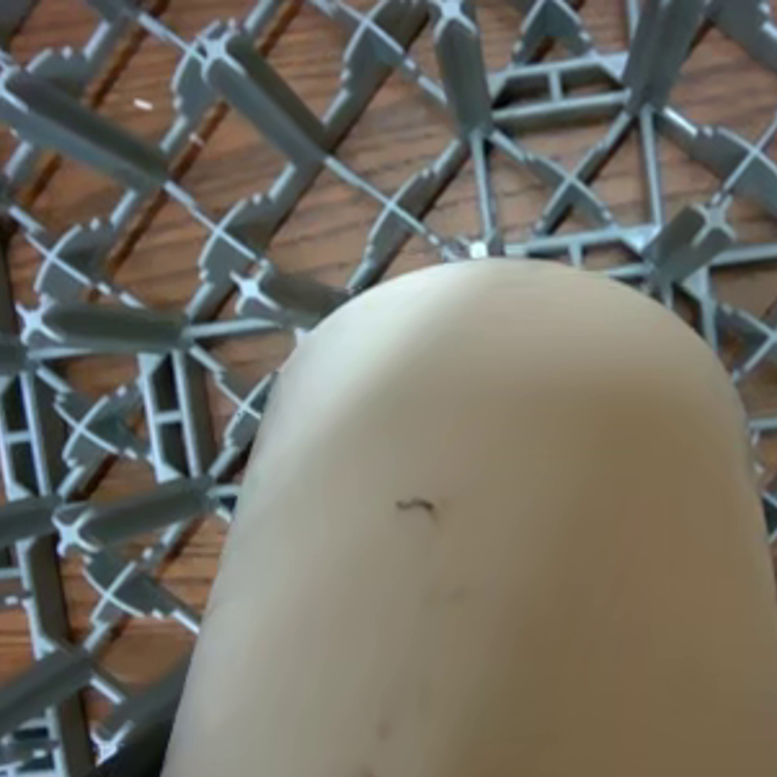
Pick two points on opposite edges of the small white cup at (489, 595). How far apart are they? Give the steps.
Physical size ≈ 5.8 cm
Edge pixels: (212, 595), (775, 595)
Apparent size = 775 - 212 = 563 px
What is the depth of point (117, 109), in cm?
26.7
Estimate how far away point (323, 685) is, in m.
0.070
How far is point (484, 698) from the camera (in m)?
0.067
